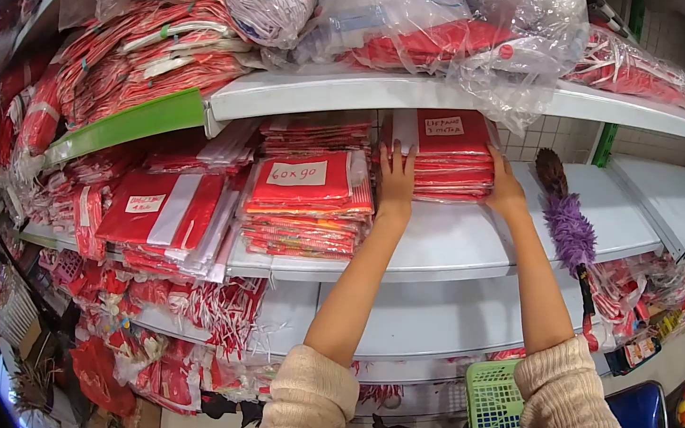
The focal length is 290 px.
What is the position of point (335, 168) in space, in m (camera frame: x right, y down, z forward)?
(-0.012, -0.076, 0.484)

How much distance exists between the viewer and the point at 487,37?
0.194 meters

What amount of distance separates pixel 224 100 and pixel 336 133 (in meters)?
0.275

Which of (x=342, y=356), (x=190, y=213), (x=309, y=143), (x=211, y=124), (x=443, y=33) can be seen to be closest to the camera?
(x=443, y=33)

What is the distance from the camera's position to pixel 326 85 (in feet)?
0.884

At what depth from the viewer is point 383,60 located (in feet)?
0.850

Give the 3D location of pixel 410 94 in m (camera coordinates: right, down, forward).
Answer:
(0.066, -0.120, 0.271)

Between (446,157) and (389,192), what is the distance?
0.451 ft

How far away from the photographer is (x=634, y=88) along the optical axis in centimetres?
23.0

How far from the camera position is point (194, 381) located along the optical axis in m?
1.109

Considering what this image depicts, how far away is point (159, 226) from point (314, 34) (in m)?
0.412

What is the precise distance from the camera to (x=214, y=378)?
1.101m

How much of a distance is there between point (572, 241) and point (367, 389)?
3.466 feet

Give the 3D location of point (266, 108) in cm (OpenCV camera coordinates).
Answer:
(-8.8, -11.4, 30.0)

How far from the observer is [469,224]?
0.518m

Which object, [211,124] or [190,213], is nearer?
[211,124]

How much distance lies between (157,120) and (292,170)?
26.7 cm

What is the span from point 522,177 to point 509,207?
25.5 cm

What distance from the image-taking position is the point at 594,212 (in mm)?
509

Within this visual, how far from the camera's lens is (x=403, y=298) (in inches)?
32.14

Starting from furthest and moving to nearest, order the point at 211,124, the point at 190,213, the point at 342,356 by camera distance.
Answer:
the point at 190,213 → the point at 342,356 → the point at 211,124

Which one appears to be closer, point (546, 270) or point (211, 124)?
point (211, 124)
